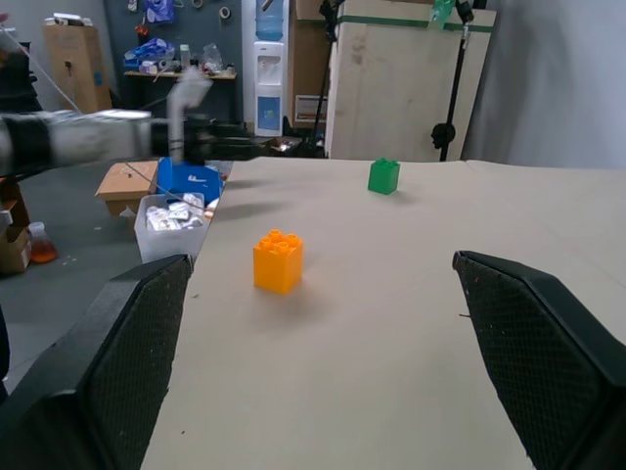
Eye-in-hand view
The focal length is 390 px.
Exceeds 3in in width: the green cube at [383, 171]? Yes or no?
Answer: no
